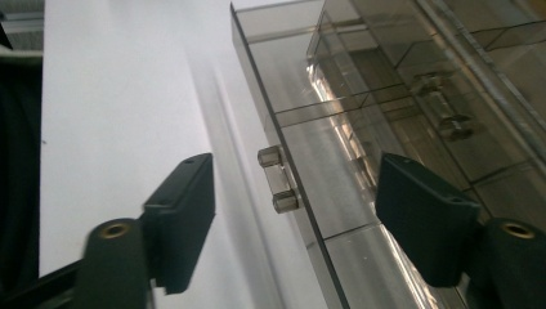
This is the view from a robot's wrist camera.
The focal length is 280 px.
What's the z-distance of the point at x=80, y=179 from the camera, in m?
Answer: roughly 0.174 m
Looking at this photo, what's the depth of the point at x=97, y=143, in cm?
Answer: roughly 18.7 cm
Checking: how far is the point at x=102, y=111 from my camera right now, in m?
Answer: roughly 0.198 m
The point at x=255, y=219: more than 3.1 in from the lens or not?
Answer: yes
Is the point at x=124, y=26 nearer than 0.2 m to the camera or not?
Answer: no
